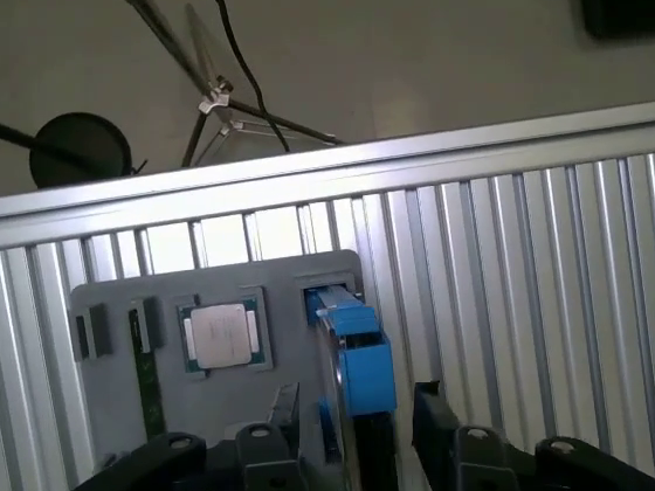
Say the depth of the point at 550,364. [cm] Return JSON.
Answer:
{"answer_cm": 34.8}
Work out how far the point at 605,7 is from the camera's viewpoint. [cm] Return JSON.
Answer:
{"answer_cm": 118.3}
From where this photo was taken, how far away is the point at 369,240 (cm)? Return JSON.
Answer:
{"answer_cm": 34.2}
